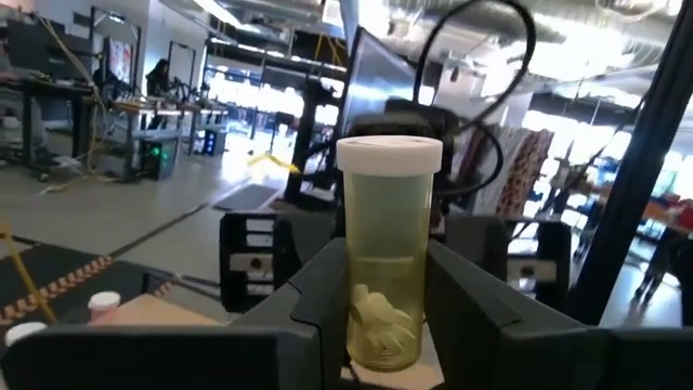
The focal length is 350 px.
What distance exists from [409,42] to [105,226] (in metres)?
3.94

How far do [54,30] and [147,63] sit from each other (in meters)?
1.18

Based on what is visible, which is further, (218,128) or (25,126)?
(218,128)

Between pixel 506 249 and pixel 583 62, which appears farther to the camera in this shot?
pixel 583 62

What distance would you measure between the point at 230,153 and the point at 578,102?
5186 millimetres

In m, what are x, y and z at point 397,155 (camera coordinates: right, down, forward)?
(0.011, -0.010, 0.079)

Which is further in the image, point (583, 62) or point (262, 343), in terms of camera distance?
point (583, 62)

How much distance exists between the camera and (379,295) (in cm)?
8.9

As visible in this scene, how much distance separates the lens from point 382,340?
0.09 meters

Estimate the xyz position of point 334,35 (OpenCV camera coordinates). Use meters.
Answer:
(-0.221, -2.353, 5.032)

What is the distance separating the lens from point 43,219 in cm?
267.1

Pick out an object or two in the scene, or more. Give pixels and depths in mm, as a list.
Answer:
- yellow bottle (387, 260): 87 mm

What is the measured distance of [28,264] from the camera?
2.10 meters

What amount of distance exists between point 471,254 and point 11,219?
11.470ft

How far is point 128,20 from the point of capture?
4.20 meters

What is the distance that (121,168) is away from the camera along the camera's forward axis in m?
4.03

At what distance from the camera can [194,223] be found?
10.708ft

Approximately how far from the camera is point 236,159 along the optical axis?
5579 millimetres
